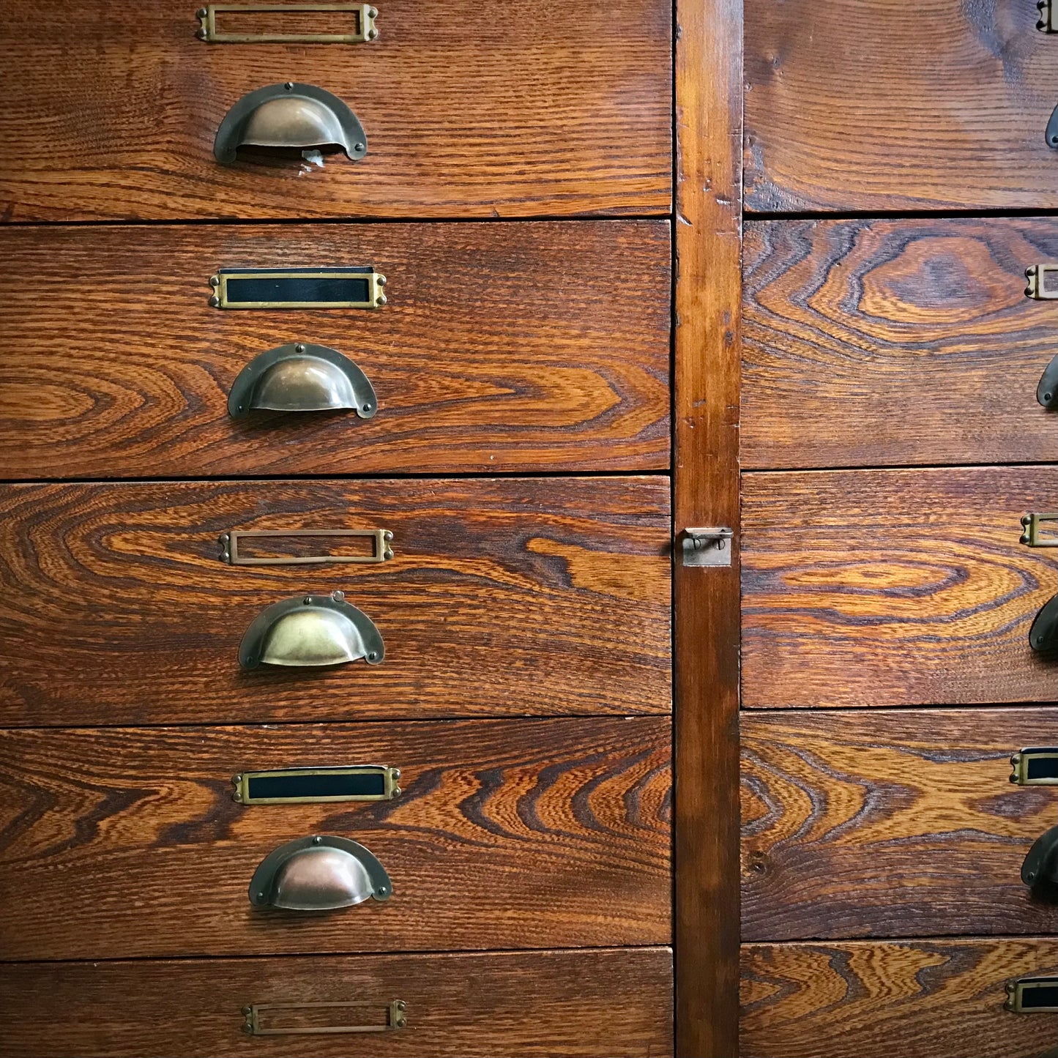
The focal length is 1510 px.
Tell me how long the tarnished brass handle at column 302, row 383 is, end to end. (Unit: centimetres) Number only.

8.1

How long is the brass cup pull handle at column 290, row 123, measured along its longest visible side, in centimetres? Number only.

8.0

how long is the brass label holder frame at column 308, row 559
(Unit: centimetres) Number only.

10.1

